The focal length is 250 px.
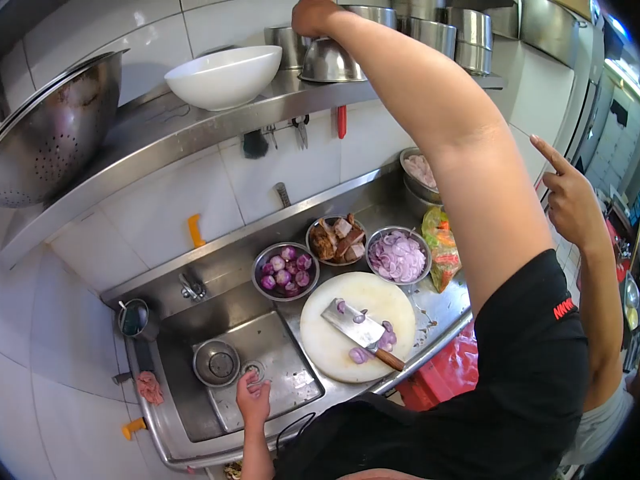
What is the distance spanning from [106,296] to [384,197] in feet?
4.135

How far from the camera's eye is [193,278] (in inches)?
32.53

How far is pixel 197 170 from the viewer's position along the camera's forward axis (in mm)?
609

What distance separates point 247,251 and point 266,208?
0.765 feet

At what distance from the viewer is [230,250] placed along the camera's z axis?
0.938m

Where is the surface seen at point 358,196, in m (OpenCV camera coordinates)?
(0.170, -0.186, 1.056)

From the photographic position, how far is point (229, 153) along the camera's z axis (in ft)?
2.073

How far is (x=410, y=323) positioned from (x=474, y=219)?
2.063 feet

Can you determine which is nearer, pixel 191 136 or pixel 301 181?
pixel 191 136

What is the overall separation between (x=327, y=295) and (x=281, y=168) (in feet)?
1.416

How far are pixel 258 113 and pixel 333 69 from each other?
16.2cm

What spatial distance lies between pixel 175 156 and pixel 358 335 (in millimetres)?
660

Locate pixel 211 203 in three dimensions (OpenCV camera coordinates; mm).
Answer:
(-335, -113, 711)

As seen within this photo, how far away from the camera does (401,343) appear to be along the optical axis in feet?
2.205

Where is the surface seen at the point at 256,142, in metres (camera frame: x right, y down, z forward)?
(-0.171, -0.266, 0.623)

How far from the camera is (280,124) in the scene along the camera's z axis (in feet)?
2.097

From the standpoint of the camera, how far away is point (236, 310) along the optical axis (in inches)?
42.24

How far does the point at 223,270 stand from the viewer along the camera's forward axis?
91.7 cm

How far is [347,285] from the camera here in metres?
0.802
